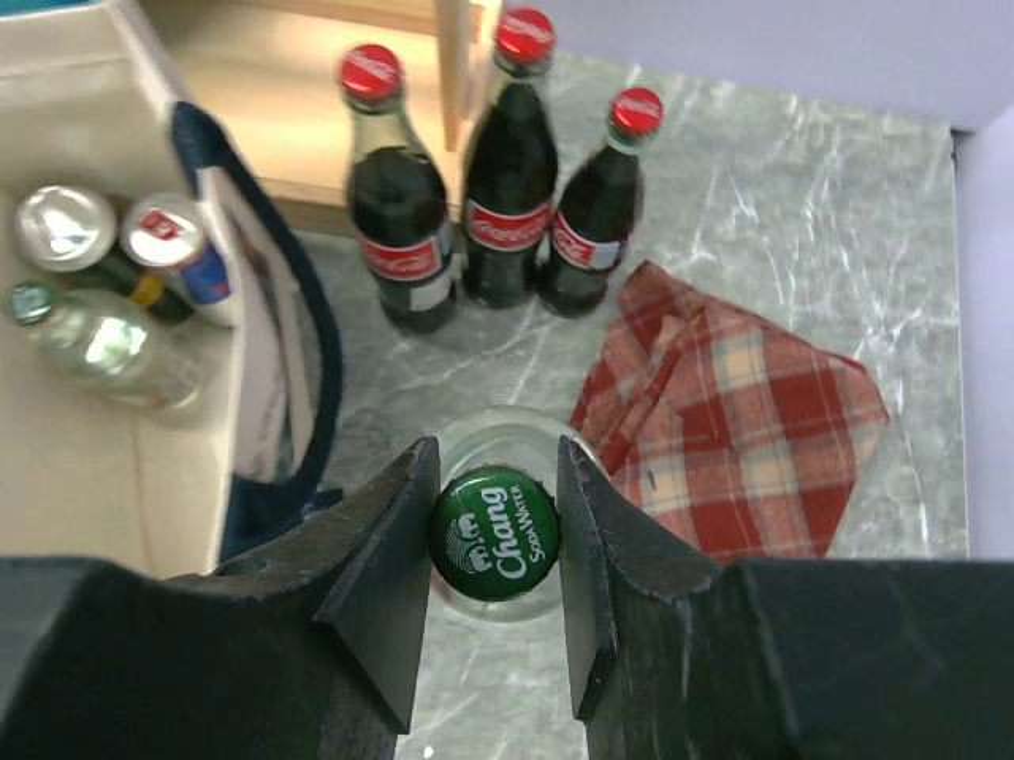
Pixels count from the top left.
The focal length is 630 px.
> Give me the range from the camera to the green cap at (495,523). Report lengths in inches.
About 4.9 inches from the camera.
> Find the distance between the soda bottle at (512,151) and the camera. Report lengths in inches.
Its depth is about 13.3 inches.
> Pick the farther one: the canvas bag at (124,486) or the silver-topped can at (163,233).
Farther: the canvas bag
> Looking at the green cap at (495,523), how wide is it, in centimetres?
I'd estimate 2.7 centimetres.
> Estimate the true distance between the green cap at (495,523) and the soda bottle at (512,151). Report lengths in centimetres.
Straight line: 26.2 centimetres.
